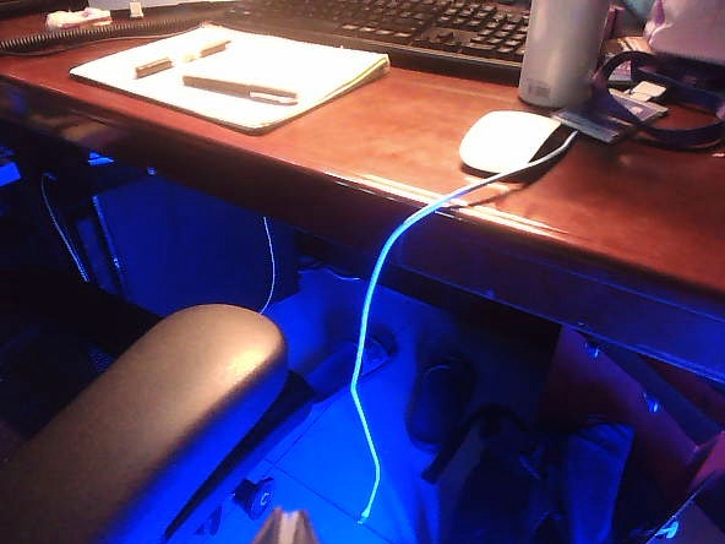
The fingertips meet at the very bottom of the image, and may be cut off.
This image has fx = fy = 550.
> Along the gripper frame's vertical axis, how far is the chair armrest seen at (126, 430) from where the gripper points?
Down by 13.4cm.
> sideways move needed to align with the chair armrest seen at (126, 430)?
Left by 11.1cm.
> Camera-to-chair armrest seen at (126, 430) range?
30.6cm.
